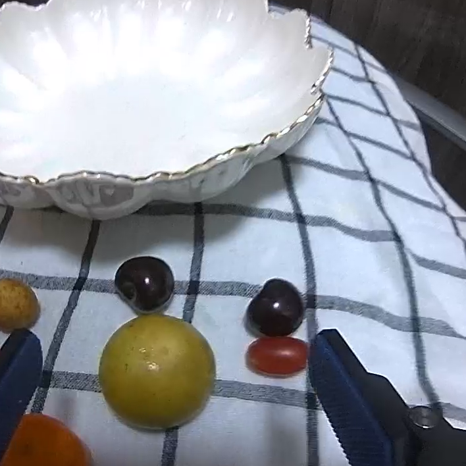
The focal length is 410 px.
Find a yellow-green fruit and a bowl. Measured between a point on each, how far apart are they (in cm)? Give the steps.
Yellow-green fruit: at (156, 364), depth ≈ 14.1 cm
Bowl: at (94, 103), depth ≈ 30.2 cm
Gap across the image ≈ 15.3 cm
Depth gap = 30.2 - 14.1 = 16.1 cm
Straight-line distance = √(gap across the image² + depth gap²) = √(15.3² + 16.1²) = 22.2 cm
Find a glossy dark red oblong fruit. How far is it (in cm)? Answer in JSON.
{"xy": [269, 356], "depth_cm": 16.8}
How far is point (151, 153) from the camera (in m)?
0.263
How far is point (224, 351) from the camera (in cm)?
18.2
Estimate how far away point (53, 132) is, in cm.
28.1
